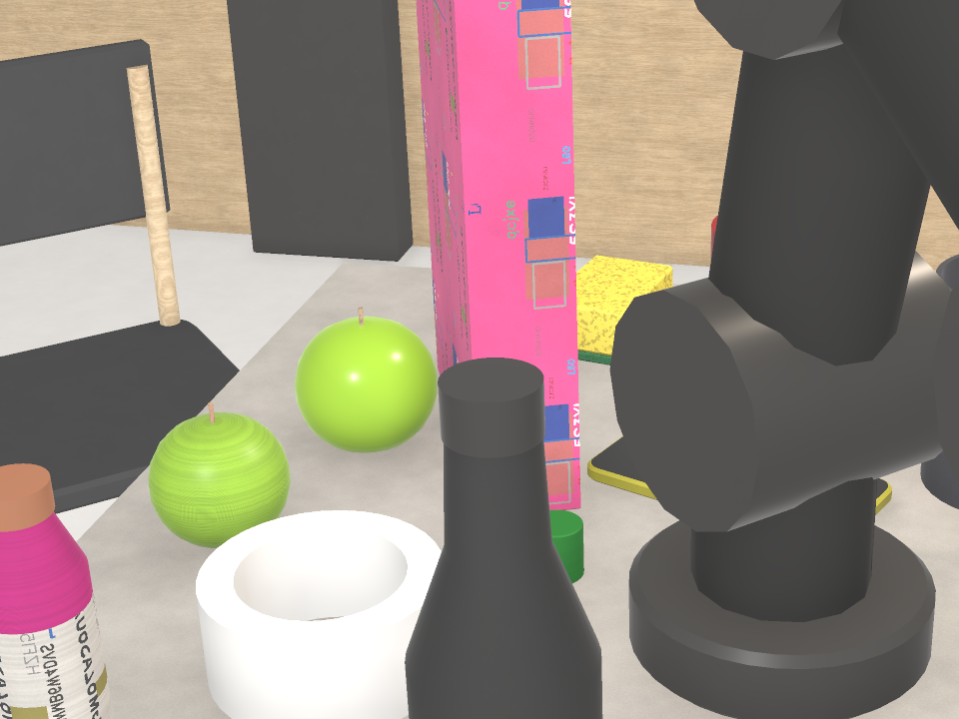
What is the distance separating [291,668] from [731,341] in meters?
0.224

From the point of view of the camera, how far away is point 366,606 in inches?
30.52

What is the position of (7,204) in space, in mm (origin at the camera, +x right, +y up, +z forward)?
(-604, 199, 2136)

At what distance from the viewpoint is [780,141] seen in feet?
1.973

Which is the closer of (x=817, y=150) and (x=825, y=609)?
(x=817, y=150)

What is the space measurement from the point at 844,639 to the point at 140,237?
135.66 inches

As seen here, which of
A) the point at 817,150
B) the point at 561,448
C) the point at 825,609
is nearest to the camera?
the point at 817,150

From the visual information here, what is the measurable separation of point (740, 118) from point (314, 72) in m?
3.072

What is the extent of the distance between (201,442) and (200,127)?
3159mm

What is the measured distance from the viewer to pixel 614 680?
28.59 inches

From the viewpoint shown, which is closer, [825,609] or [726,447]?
[726,447]

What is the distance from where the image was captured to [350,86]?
360.2cm

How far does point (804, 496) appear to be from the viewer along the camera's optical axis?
66.8 cm

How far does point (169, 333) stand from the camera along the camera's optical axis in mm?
2268

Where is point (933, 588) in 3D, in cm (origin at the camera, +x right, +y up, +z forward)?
(19.7, -9.9, 72.3)

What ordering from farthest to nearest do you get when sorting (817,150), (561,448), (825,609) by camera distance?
(561,448)
(825,609)
(817,150)

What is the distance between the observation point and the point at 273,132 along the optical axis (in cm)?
369.9

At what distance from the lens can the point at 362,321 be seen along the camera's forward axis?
0.909 m

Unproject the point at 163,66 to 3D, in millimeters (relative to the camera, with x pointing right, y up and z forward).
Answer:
(-727, 674, 3839)

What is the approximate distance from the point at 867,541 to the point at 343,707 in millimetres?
230

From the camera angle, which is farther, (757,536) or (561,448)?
(561,448)

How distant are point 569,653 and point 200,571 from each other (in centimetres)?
28.6

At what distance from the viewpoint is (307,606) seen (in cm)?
77.6
